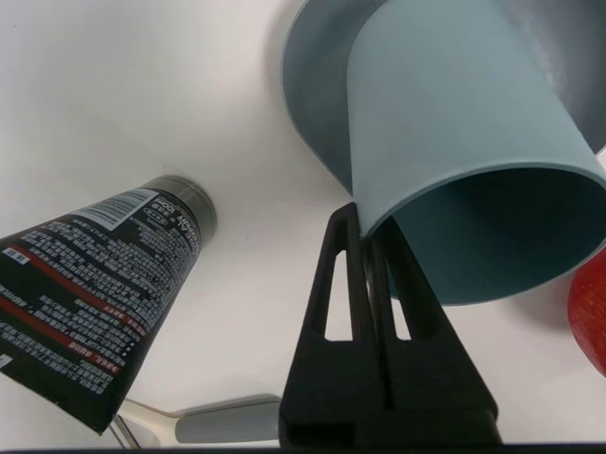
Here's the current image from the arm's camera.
1. Can you see whether the surface at (143, 175) or the surface at (597, 142) is farther from the camera?
(A) the surface at (597, 142)
(B) the surface at (143, 175)
(B)
2. i need the depth for the surface at (260, 223)
(A) 11 centimetres
(B) 24 centimetres
(C) 52 centimetres
(D) 5 centimetres
(B)
3. Depth estimate for the surface at (285, 306), please.
(A) 48 centimetres
(B) 26 centimetres
(C) 7 centimetres
(D) 14 centimetres
(B)
4. Please report the distance between the lens and the surface at (249, 308).
(A) 26 centimetres
(B) 44 centimetres
(A)
5. Verify: the surface at (488, 291) has smaller depth from the camera than the surface at (11, 166).
(A) No
(B) Yes
(B)
